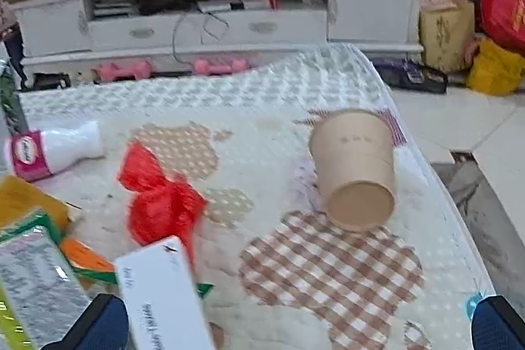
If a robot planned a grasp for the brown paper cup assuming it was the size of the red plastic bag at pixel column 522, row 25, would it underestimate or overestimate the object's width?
overestimate
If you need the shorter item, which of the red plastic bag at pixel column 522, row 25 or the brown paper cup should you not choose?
the red plastic bag
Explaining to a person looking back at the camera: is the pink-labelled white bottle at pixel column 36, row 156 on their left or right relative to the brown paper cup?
right
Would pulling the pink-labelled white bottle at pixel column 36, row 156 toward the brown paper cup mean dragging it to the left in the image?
no
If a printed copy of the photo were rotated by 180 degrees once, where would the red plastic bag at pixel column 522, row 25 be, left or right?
left
